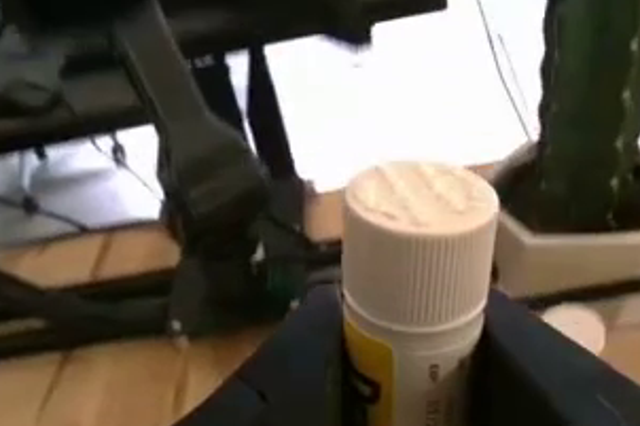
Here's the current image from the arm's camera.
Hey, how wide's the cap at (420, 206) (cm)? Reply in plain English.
The cap at (420, 206) measures 1.8 cm across.
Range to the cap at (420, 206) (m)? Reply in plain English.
Seen from the camera, the cap at (420, 206) lies at a depth of 0.083 m.
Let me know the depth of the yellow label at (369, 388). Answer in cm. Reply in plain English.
The camera is separated from the yellow label at (369, 388) by 8.9 cm.
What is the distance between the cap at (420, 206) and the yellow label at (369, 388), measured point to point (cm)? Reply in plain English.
Between the cap at (420, 206) and the yellow label at (369, 388), the distance is 2.5 cm.
